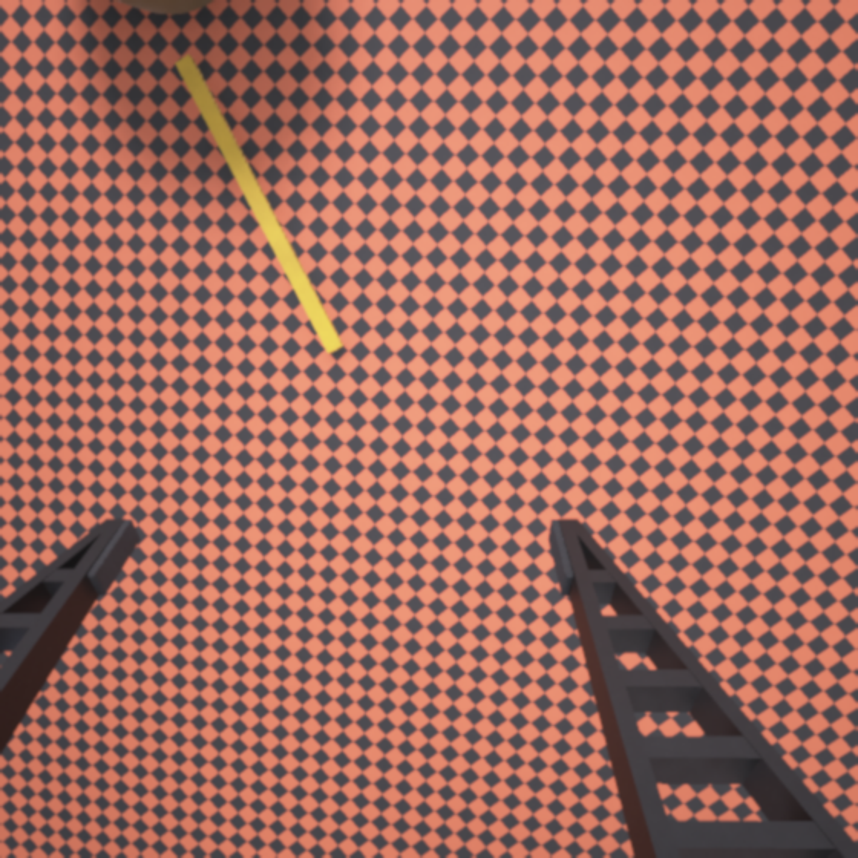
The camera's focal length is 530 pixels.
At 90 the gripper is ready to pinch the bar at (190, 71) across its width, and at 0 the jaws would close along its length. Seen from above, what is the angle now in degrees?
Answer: 63°
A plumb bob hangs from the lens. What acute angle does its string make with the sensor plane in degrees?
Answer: 81°
